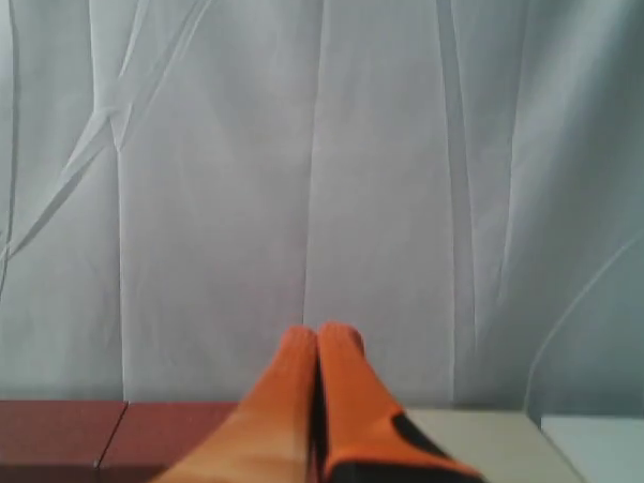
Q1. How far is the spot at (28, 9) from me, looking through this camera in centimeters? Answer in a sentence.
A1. The spot at (28, 9) is at a depth of 61.0 cm.

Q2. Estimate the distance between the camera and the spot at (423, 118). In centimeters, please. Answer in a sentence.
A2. The spot at (423, 118) is at a depth of 66.4 cm.

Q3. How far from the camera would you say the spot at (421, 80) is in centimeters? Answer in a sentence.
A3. The range from the camera to the spot at (421, 80) is 65.3 cm.

